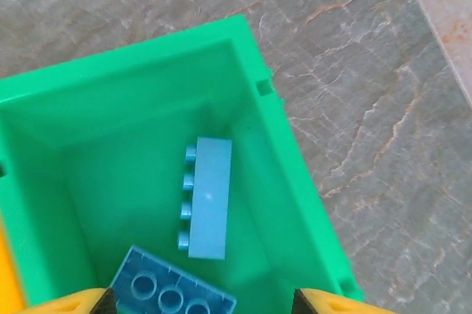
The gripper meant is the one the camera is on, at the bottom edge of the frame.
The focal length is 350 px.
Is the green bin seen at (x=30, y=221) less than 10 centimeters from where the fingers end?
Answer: Yes.
